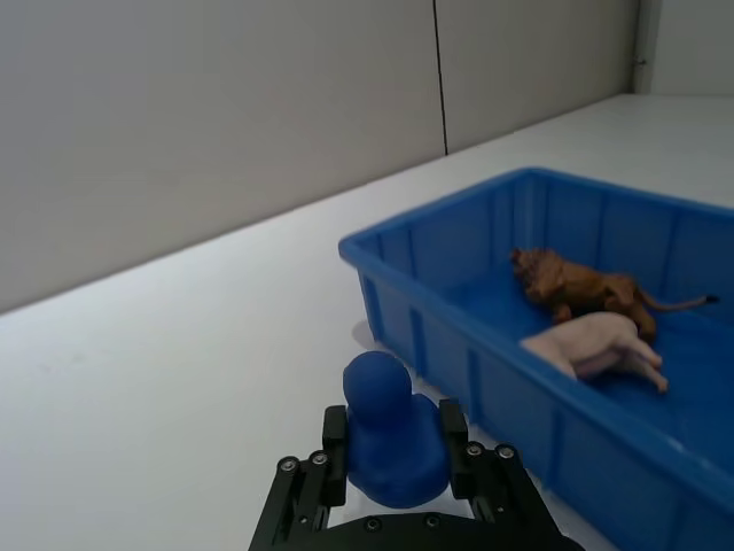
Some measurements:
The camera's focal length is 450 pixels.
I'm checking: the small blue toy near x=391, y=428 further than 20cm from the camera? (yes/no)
No.

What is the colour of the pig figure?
The pig figure is pale pink.

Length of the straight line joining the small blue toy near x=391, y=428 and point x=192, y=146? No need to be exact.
41cm.

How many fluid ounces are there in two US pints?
32 US fluid ounces

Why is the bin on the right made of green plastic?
The bin on the right is blue rather than green.

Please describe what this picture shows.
A black gripper holds a rounded object above a white surface, beside an open plastic bin containing two toy animals.

